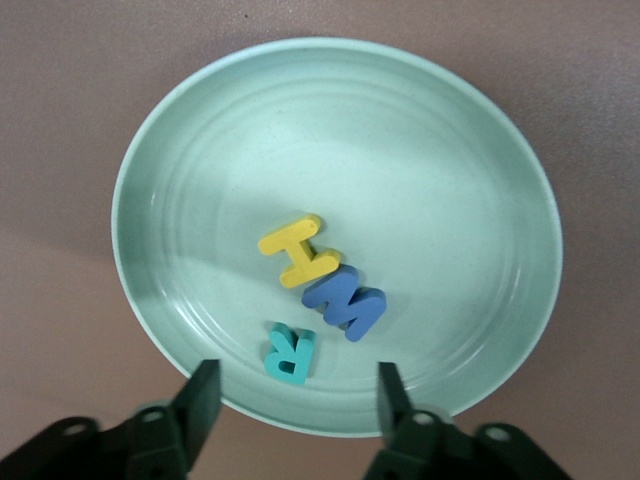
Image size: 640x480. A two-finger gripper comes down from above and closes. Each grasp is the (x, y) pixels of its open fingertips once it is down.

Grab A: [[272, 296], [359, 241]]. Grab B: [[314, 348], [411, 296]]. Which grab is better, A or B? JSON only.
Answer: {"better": "A", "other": "slips"}

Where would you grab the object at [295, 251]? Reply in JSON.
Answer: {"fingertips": [[289, 300], [356, 252]]}

